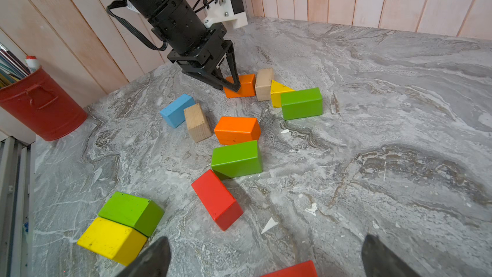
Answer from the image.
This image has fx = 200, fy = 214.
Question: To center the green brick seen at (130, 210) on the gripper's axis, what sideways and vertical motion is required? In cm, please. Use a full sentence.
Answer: Aligning the claw with the green brick seen at (130, 210) in the gripper's own frame takes 15.6 cm left and 8.1 cm down.

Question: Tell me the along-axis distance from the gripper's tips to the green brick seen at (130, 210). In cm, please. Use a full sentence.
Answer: Measured along the approach axis, the fingertips are short of the green brick seen at (130, 210) by 9.9 cm.

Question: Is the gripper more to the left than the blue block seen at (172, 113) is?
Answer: No

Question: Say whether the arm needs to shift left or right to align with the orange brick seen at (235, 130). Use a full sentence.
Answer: The orange brick seen at (235, 130) is positioned to the gripper's left.

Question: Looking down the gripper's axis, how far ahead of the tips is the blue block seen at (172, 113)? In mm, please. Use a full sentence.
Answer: Along the gripper's pointing direction, the blue block seen at (172, 113) lies ahead of the fingertips by 259 mm.

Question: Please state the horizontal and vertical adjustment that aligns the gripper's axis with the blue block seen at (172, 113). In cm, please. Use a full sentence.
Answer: To center the blue block seen at (172, 113) on the tool axis, the gripper moves 16.8 cm left and 3.2 cm down.

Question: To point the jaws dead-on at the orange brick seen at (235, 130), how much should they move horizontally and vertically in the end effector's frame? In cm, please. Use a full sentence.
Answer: The in-plane displacement from the gripper axis to the orange brick seen at (235, 130) amounts to 4.8 cm left and 2.9 cm down.

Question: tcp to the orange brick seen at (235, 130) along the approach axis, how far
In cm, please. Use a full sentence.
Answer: Counting only the direction the gripper points, the orange brick seen at (235, 130) is ahead of the jaw tips by 18.8 cm.

